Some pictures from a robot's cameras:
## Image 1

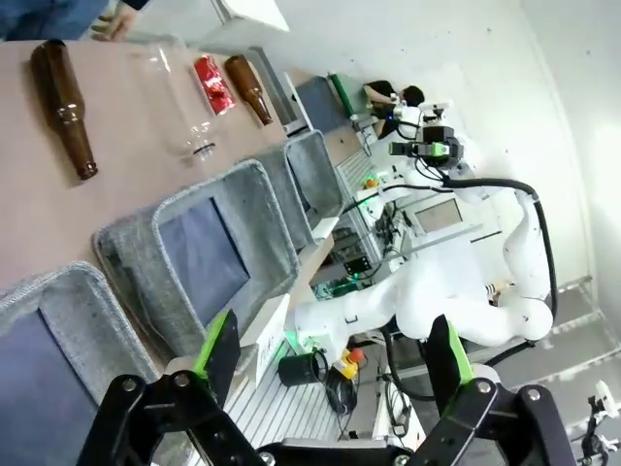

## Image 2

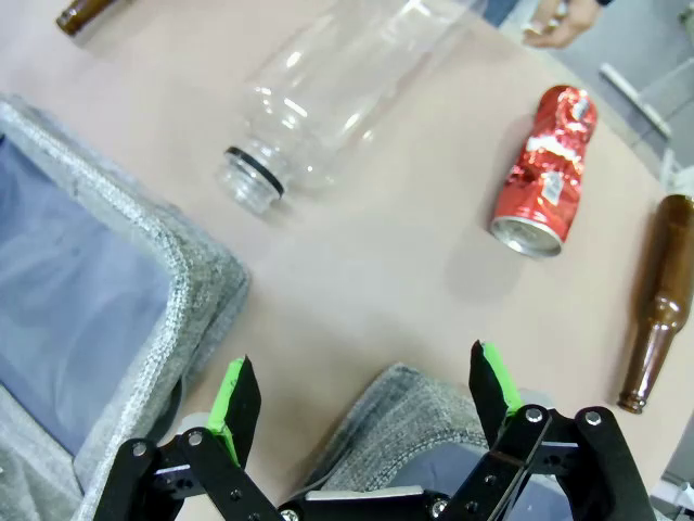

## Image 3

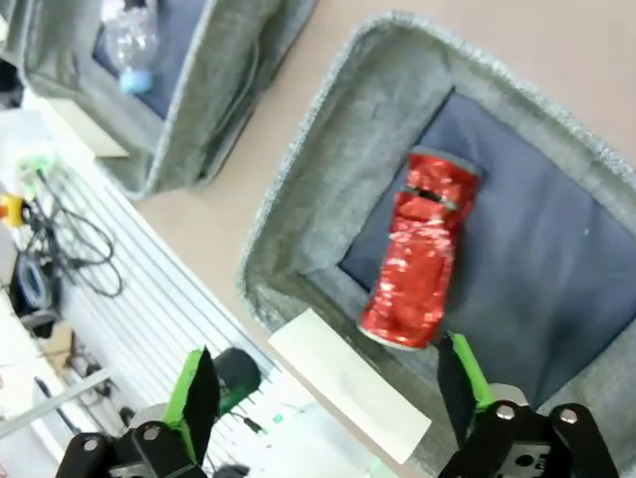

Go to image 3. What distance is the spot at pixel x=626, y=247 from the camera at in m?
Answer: 0.24 metres
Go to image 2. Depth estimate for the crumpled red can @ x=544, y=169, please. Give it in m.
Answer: 0.23 metres
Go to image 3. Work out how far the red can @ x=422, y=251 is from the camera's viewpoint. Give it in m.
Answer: 0.25 metres
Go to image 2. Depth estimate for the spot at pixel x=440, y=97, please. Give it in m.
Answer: 0.27 metres
